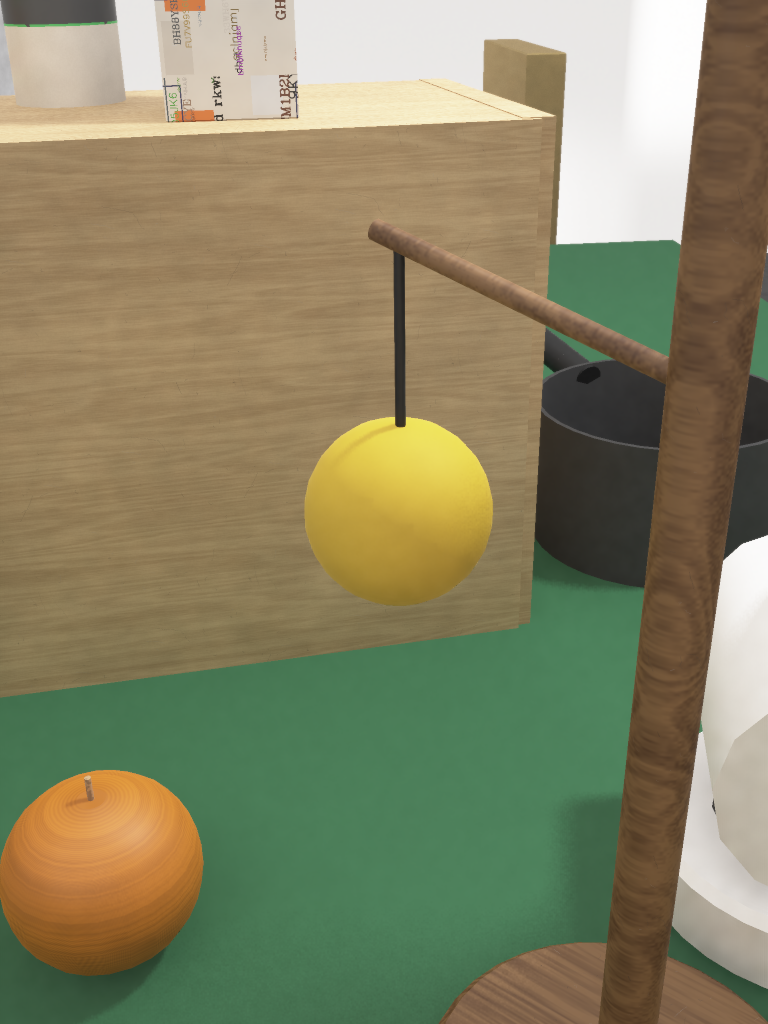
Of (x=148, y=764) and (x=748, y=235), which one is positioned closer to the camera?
(x=748, y=235)

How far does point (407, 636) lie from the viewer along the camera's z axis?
2.078ft

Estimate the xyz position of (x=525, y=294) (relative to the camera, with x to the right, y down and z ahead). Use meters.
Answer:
(0.035, -0.054, 0.273)

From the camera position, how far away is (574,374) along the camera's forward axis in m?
0.777

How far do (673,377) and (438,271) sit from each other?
0.231 feet

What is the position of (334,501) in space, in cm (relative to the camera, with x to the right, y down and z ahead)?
(-1.4, -0.3, 30.9)

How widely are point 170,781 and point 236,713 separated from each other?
0.194 ft

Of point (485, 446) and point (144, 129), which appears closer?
point (144, 129)

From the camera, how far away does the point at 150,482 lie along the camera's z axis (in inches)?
21.96

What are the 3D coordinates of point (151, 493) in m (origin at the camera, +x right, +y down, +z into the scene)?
(-0.119, -0.009, 0.561)

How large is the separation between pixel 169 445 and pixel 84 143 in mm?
148

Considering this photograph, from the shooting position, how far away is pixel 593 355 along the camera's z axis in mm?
1091

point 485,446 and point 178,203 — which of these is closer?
point 178,203

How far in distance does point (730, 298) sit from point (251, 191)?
12.57 inches

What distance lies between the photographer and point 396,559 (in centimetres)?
30.6

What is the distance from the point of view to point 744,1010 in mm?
394

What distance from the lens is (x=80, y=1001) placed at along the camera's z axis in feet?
1.372

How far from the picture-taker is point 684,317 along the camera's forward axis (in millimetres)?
242

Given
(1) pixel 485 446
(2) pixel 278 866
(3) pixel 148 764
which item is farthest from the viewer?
(1) pixel 485 446

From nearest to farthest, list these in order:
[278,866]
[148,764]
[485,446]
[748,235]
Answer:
[748,235] < [278,866] < [148,764] < [485,446]

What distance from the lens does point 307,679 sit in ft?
1.982

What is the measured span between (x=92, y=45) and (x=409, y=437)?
392 millimetres

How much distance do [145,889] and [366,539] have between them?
0.593ft
